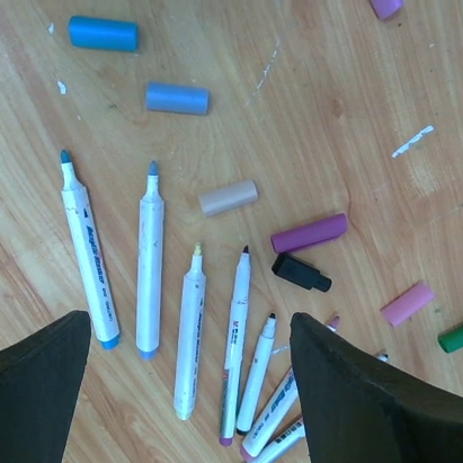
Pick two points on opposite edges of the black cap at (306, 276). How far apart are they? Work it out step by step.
Actual span ≈ 3.6 cm
Edges: (275, 261), (329, 288)
Span in pixels = √((329 - 275)² + (288 - 261)²) = 60 px
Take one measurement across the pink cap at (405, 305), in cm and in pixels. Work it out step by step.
Actual span ≈ 3.1 cm
Edges: (387, 319), (429, 288)
Span in pixels = √((429 - 387)² + (319 - 288)²) = 52 px
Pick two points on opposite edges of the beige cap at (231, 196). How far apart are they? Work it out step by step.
Actual span ≈ 3.1 cm
Edges: (201, 206), (257, 188)
Span in pixels = √((257 - 201)² + (206 - 188)²) = 59 px
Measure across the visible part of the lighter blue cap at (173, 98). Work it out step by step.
Actual span ≈ 3.0 cm
Edges: (145, 95), (208, 102)
Span in pixels = √((208 - 145)² + (102 - 95)²) = 63 px
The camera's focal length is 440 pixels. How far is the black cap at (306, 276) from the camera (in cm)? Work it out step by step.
Distance = focal length · actual span / span in pixels = 440 · 3.6 / 60 = 26.4 cm
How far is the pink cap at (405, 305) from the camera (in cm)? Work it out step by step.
Distance = focal length · actual span / span in pixels = 440 · 3.1 / 52 = 26.2 cm
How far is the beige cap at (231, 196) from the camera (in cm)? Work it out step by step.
Distance = focal length · actual span / span in pixels = 440 · 3.1 / 59 = 23.1 cm
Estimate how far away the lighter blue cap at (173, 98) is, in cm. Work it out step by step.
Distance = focal length · actual span / span in pixels = 440 · 3.0 / 63 = 21.0 cm
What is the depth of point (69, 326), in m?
0.13
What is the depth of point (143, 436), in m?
0.28
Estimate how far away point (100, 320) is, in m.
0.25
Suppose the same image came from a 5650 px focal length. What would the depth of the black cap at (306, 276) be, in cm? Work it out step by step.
Distance = focal length · actual span / span in pixels = 5650 · 3.6 / 60 = 339.0 cm
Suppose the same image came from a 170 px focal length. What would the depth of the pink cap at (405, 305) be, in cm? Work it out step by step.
Distance = focal length · actual span / span in pixels = 170 · 3.1 / 52 = 10.1 cm
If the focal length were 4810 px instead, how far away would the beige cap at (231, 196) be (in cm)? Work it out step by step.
Distance = focal length · actual span / span in pixels = 4810 · 3.1 / 59 = 252.7 cm
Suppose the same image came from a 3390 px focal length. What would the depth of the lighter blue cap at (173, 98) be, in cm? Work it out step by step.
Distance = focal length · actual span / span in pixels = 3390 · 3.0 / 63 = 161.4 cm
